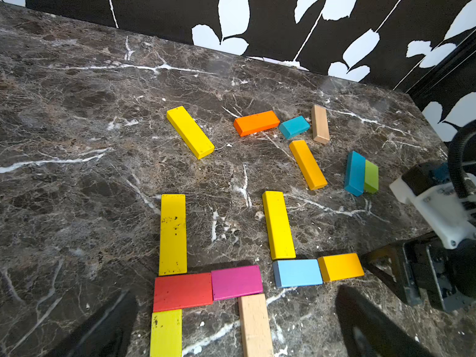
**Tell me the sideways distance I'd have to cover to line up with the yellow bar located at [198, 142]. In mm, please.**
53 mm to the left, roughly.

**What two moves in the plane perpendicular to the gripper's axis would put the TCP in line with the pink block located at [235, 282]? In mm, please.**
Move 3 mm to the right and 118 mm down.

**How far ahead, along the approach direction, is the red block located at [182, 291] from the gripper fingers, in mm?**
Estimated 82 mm.

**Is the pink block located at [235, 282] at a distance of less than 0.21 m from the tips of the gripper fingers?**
Yep

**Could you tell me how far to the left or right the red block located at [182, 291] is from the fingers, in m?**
From here, 0.054 m to the left.

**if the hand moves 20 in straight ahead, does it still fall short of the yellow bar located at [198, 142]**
Nope

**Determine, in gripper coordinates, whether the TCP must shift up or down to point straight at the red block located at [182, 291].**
To aim directly at the red block located at [182, 291], the end effector must shift, in its own frame, down.

